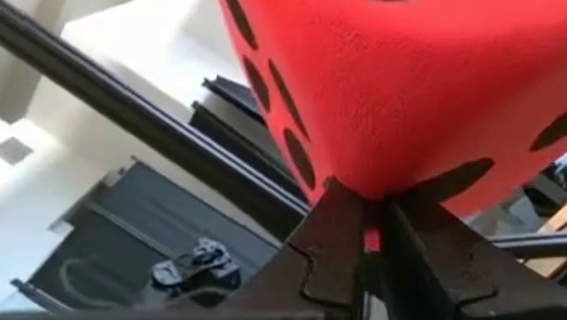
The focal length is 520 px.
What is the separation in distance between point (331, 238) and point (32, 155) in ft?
14.947

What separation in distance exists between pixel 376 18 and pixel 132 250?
3471 millimetres

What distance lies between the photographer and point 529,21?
0.266ft

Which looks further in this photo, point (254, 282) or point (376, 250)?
point (376, 250)

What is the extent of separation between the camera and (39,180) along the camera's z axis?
13.456ft

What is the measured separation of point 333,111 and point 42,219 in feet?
13.869

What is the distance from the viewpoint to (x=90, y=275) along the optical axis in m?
3.230

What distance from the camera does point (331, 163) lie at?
0.099 meters

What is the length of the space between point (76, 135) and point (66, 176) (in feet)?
1.099

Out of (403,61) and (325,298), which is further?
(403,61)

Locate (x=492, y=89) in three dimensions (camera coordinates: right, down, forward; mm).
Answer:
(35, -12, 83)

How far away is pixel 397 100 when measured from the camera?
0.283 feet

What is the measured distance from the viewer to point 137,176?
367.2 cm

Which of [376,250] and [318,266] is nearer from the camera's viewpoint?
[318,266]

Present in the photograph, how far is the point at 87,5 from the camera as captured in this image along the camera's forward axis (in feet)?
13.121

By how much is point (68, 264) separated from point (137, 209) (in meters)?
0.514

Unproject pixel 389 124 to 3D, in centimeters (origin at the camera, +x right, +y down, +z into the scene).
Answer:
(1.8, -0.6, 8.8)

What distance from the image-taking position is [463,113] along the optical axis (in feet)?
0.280

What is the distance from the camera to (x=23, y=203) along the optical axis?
156.07 inches

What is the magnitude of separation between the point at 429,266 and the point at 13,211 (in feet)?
14.123

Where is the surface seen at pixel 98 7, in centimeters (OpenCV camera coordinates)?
(-143.1, -119.3, 411.3)
